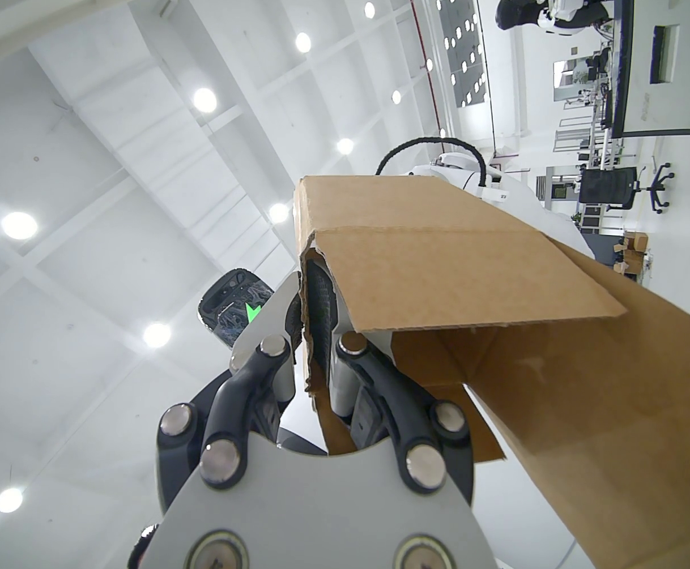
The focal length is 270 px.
The spot at (214,32) — depth?
Answer: 3.22 m
The spot at (516,42) — depth?
Answer: 5.68 m
The spot at (284,147) — depth?
Answer: 4.09 m
The spot at (286,3) — depth?
Answer: 3.89 m
The spot at (112,187) — depth?
Answer: 2.79 m
The spot at (119,422) — depth?
Answer: 3.43 m
